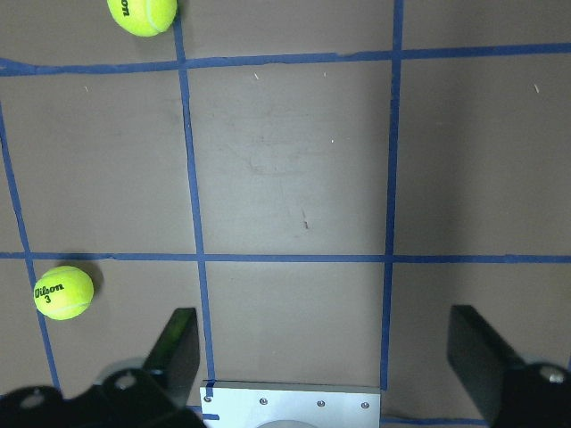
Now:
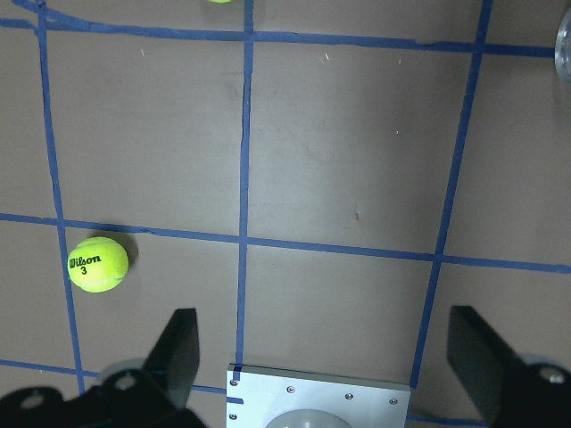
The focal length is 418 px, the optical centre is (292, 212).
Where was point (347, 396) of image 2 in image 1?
[319, 403]
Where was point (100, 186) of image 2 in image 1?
[61, 218]
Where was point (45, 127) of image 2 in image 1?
[5, 166]
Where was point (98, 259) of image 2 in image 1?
[61, 287]
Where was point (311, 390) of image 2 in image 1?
[284, 400]
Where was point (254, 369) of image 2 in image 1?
[226, 384]
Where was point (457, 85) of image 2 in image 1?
[382, 91]
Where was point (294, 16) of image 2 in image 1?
[222, 42]
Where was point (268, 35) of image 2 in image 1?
[200, 61]
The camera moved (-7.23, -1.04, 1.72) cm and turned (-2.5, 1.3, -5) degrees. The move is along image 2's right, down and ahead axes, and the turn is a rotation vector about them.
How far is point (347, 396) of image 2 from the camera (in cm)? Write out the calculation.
Match in image 1: (319, 403)
Lens distortion: small
Corrected for the turn = (319, 403) rotated by (2.5, -1.3, 5) degrees = (293, 382)
Shift in x = 293 − 347 = -54 px
Pixels from centre = 293 − 292 = 1 px
Depth = (focal length × move right − pixels from centre × move ahead) ÷ shift = (418 × (-7.23) − 1 × 1.72) ÷ (-54) = (-3022.14 − 1.72) ÷ (-54) = -3023.86 ÷ (-54) = 56.0 cm
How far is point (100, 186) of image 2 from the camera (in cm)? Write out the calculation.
Match in image 1: (61, 218)
Lens distortion: small
Corrected for the turn = (61, 218) rotated by (2.5, -1.3, 5) degrees = (49, 179)
Shift in x = 49 − 100 = -51 px
Pixels from centre = 49 − 292 = -243 px
Depth = (focal length × move right − pixels from centre × move ahead) ÷ shift = (418 × (-7.23) − (-243) × 1.72) ÷ (-51) = (-3022.14 − (-417.96)) ÷ (-51) = -2604.18 ÷ (-51) = 51.1 cm
